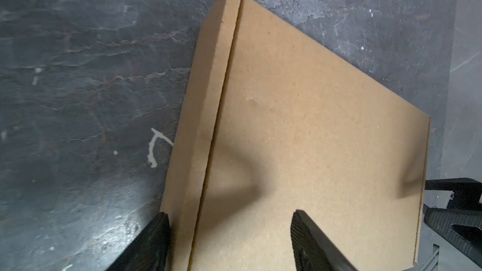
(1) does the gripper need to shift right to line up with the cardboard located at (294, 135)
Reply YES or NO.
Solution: YES
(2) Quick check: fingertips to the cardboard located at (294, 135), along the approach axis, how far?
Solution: 3.6 cm
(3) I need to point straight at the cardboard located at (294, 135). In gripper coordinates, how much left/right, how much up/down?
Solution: right: 3.8 cm / up: 2.8 cm
